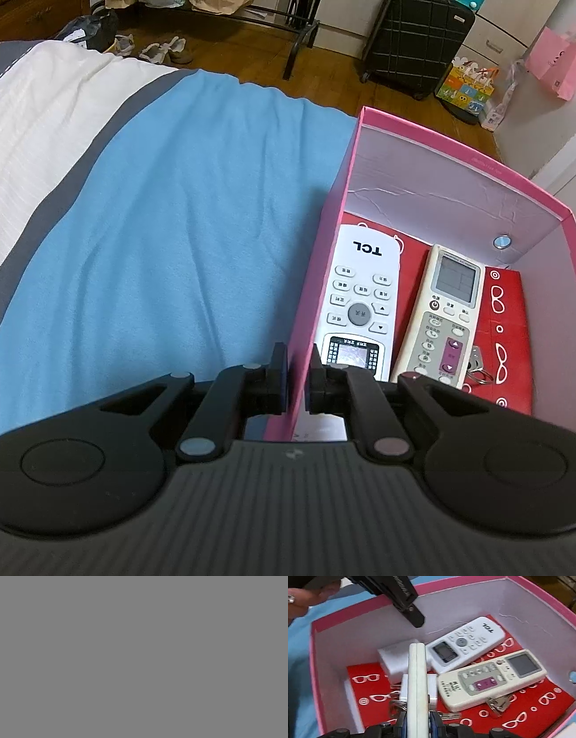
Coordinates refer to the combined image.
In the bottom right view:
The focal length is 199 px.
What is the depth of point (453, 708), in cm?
22.5
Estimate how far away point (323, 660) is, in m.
0.20
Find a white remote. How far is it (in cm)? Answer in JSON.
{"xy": [418, 690], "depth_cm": 14.2}
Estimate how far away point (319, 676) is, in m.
0.16
